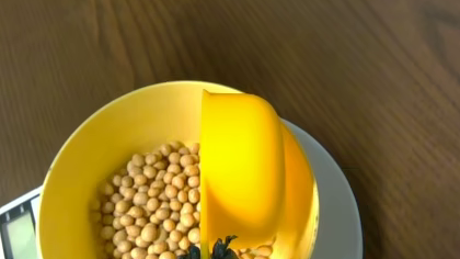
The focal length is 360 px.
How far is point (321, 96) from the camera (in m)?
0.26
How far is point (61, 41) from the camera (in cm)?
31.7
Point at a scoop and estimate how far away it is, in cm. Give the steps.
Location: (241, 127)
Opposite edges: (242, 93), (242, 247)
Apparent size = 247 - 93 = 154 px
Real size ≈ 5.4 cm
Depth = focal length × real size / apparent size = 360 × 5.4 / 154 = 12.6 cm
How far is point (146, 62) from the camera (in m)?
0.30
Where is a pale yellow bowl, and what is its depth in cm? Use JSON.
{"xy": [151, 117], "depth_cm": 18.8}
